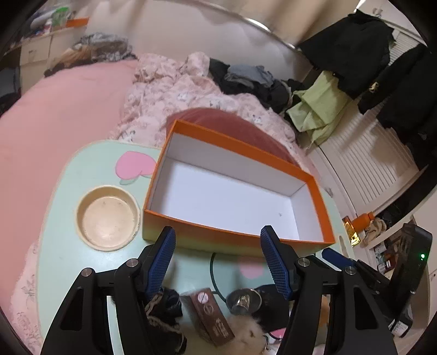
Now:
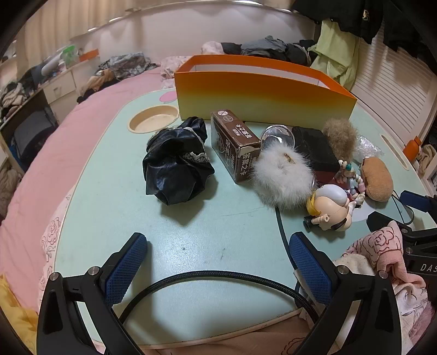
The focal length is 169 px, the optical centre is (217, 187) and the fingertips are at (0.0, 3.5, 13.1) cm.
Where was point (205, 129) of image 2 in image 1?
[180, 308]
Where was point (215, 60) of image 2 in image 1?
[200, 134]
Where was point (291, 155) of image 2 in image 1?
[253, 331]
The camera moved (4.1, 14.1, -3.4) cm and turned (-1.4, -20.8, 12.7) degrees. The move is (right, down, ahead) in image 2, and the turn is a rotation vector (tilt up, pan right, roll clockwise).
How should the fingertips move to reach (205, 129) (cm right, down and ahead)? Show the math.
Match in image 1: (180, 308)
Lens distortion: too large to triangulate
Depth ≈ 14.2 cm
Right of the camera ≈ -1.1 cm
Down from the camera ≈ -5.1 cm
From the fingertips = (right, down, depth) - fingertips = (-1.1, -5.1, 14.2) - (0.0, 3.5, 13.1) = (-1.1, -8.6, 1.1) cm
Is that point where the fingertips would close? no
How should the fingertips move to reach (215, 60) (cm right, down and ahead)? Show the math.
Match in image 1: (200, 134)
Lens distortion: too large to triangulate
Depth ≈ 21.9 cm
Right of the camera ≈ -0.3 cm
Down from the camera ≈ -20.8 cm
From the fingertips = (right, down, depth) - fingertips = (-0.3, -20.8, 21.9) - (0.0, 3.5, 13.1) = (-0.3, -24.3, 8.8) cm
Is that point where the fingertips would close? no
